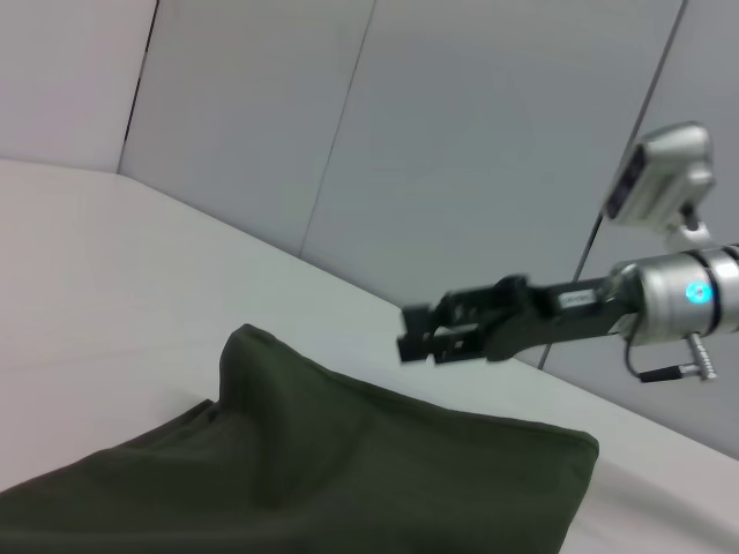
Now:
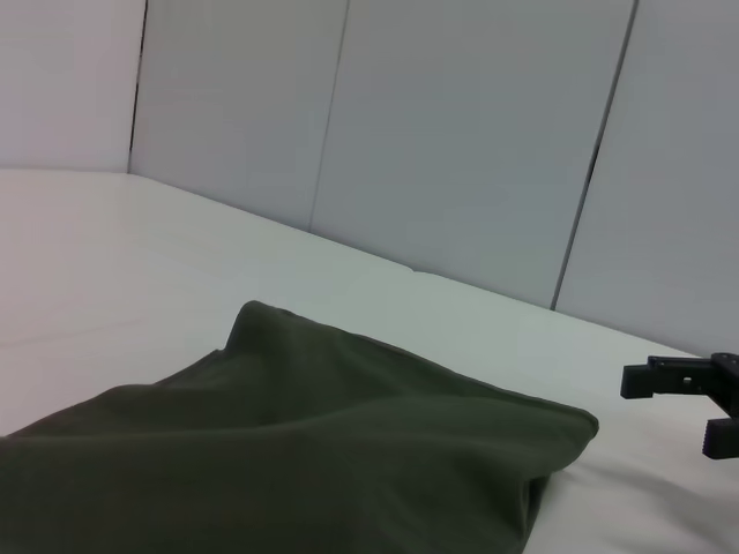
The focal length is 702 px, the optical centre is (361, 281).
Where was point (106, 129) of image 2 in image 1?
[100, 126]
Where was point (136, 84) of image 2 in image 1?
[136, 83]
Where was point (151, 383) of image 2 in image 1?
[138, 442]
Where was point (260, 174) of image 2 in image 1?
[255, 192]
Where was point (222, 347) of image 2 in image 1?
[215, 395]
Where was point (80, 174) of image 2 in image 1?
[67, 171]
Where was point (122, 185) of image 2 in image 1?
[111, 186]
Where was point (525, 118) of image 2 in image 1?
[535, 172]
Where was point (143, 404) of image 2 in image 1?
[130, 471]
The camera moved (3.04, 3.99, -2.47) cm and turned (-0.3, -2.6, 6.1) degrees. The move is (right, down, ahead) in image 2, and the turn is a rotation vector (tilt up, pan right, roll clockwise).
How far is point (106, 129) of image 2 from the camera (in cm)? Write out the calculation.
Match in image 1: (100, 126)
Lens distortion: small
Corrected for the turn = (100, 126) rotated by (0.3, 2.6, -6.1) degrees = (121, 151)
Disparity in y = 151 − 129 = 22 px
Pixels from centre = 151 − 281 = -130 px
Depth = (focal length × move down − pixels from centre × move ahead) ÷ disparity = (702 × 3.99 − (-130) × (-2.47)) ÷ 22 = (2800.98 − 321.1) ÷ 22 = 2479.88 ÷ 22 = 112.7 cm
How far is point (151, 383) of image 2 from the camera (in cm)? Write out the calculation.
Match in image 1: (138, 442)
Lens distortion: small
Corrected for the turn = (138, 442) rotated by (0.3, 2.6, -6.1) degrees = (191, 457)
Disparity in y = 457 − 383 = 74 px
Pixels from centre = 457 − 281 = 176 px
Depth = (focal length × move down − pixels from centre × move ahead) ÷ disparity = (702 × 3.99 − 176 × (-2.47)) ÷ 74 = (2800.98 − (-434.72)) ÷ 74 = 3235.7 ÷ 74 = 43.7 cm
